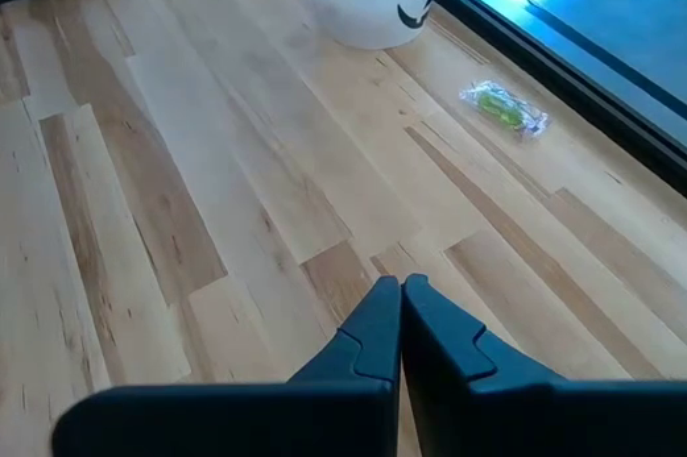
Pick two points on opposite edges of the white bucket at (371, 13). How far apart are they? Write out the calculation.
Real span ≈ 11.1 cm
Edges: (317, 16), (426, 16)
Span in the image = 426 - 317 = 109 px
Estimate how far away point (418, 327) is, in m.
0.080
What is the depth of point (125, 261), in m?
0.297
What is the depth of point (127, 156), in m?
0.351
